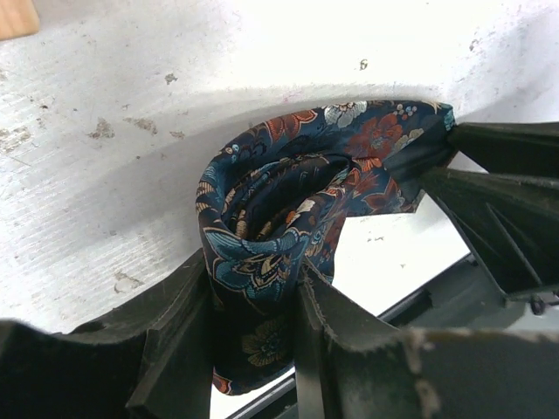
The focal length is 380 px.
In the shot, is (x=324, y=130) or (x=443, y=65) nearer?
(x=324, y=130)

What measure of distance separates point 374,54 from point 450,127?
73mm

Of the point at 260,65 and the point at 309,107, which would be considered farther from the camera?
the point at 309,107

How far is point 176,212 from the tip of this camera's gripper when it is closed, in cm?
4.6

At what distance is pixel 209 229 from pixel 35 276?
9.4 cm

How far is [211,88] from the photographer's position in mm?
154

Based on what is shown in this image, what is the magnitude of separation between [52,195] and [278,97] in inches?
4.03

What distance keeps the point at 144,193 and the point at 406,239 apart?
0.611 ft

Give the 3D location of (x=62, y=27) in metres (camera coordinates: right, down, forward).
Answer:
(-0.071, -0.060, 0.121)

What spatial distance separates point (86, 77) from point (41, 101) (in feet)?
0.06

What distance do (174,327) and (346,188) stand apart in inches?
4.38

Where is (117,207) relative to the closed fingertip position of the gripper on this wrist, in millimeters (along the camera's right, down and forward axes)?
(-58, -20, 8)

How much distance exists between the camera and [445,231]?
0.954ft

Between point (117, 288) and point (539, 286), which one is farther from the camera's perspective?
point (539, 286)

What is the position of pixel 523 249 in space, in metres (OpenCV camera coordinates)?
(0.123, 0.020, 0.193)

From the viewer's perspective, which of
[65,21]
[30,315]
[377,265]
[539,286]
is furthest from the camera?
[377,265]

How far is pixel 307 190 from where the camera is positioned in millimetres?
167

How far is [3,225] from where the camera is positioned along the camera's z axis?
138 millimetres

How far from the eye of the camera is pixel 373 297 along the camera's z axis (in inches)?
11.15

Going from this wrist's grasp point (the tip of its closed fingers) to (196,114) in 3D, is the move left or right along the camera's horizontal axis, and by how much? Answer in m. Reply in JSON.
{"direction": "left", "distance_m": 0.024}

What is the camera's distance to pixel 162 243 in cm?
17.5

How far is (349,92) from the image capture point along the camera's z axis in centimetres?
18.9

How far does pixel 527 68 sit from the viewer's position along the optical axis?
250 millimetres

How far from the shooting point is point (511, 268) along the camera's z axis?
204 mm

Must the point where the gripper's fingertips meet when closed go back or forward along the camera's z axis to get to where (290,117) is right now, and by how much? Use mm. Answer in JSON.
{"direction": "forward", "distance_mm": 18}

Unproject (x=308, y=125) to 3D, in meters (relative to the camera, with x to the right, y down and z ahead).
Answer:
(0.013, -0.037, 0.169)

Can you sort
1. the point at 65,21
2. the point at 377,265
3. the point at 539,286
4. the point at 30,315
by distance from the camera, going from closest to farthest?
the point at 65,21, the point at 30,315, the point at 539,286, the point at 377,265
